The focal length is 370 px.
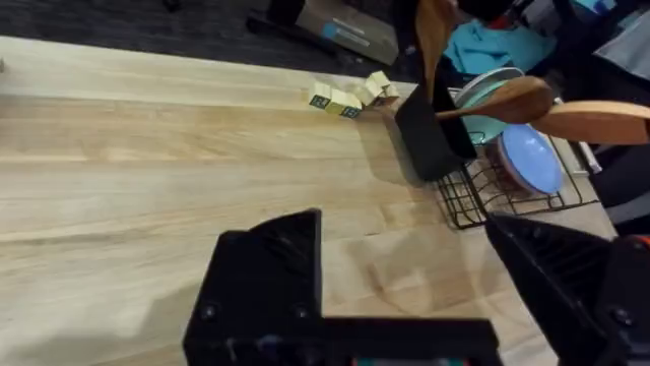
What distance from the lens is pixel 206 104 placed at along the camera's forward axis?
1.822 feet

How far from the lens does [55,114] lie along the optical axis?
0.45 meters

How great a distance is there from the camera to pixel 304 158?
592mm

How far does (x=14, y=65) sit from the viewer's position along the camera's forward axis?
0.46 metres

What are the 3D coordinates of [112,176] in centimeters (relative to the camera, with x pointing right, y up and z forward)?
(-25.7, 1.3, 45.2)

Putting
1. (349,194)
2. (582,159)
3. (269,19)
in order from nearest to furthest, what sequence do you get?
(349,194) < (582,159) < (269,19)

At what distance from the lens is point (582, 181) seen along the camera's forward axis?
93.8 centimetres

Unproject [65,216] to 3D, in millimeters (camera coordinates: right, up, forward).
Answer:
(-287, -33, 413)

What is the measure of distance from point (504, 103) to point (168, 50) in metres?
1.51

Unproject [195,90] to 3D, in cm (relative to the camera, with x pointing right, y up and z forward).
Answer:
(-19.0, 14.4, 55.6)

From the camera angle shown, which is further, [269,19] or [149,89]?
[269,19]

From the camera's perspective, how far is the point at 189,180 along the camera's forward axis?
49.3 centimetres

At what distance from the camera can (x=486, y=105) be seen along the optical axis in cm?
55.4

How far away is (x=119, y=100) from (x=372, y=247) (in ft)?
1.37

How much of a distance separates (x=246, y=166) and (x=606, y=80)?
6.535 ft

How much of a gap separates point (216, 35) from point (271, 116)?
1.40 metres

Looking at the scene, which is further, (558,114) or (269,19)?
(269,19)

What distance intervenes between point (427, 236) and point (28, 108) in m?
0.60

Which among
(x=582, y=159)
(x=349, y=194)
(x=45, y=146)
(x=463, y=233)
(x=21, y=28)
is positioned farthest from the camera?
(x=21, y=28)

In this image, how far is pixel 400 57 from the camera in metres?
2.33

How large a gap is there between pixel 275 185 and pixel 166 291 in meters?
0.21

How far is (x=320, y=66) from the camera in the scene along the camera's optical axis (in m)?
2.00
